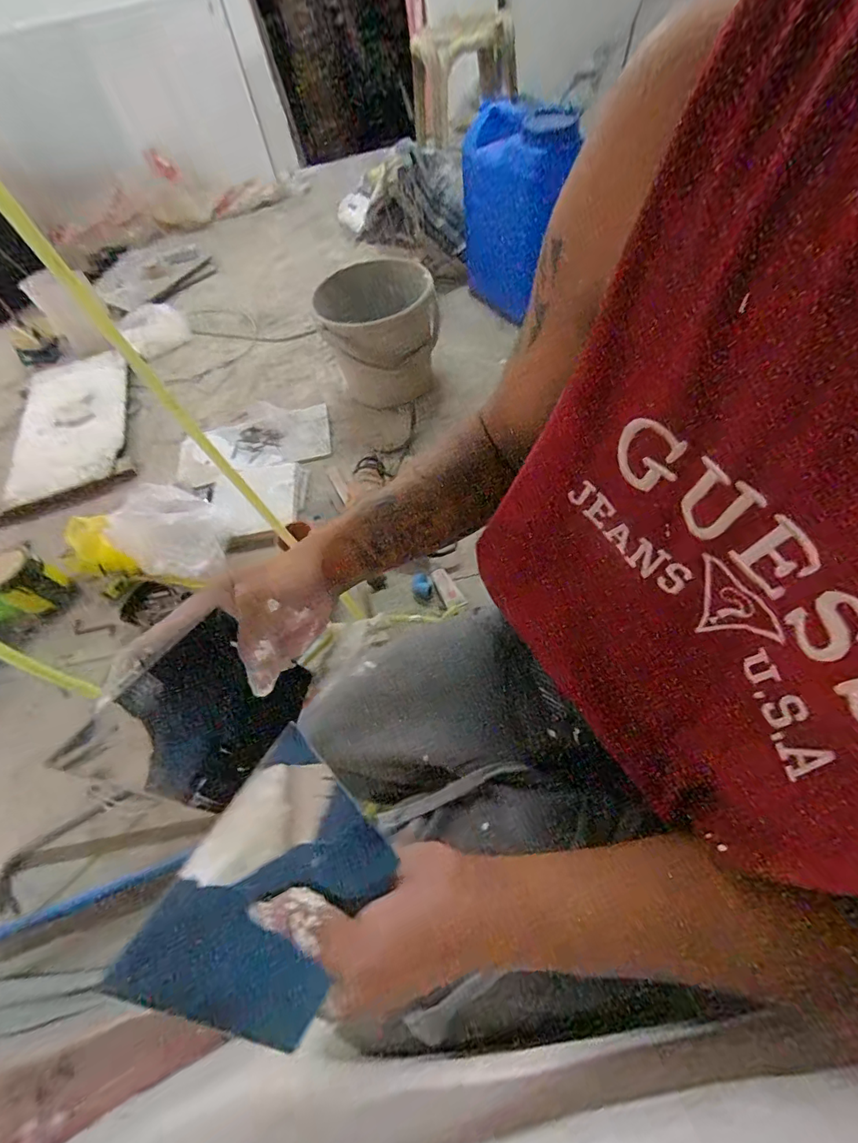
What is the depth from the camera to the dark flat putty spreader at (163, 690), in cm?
26.4
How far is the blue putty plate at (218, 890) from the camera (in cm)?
24.2
